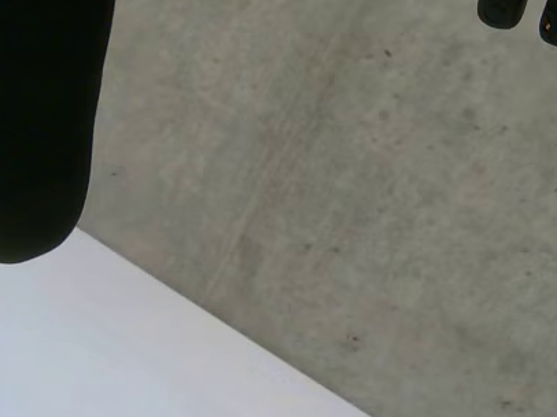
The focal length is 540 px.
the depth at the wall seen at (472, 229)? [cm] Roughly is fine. about 65 cm
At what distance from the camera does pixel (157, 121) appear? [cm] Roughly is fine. about 79 cm
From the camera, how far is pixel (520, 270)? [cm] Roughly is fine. about 63 cm
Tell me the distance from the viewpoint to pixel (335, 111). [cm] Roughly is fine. about 70 cm
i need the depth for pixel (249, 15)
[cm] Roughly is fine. about 73 cm
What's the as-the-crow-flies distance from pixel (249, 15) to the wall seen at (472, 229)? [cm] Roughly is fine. about 41 cm
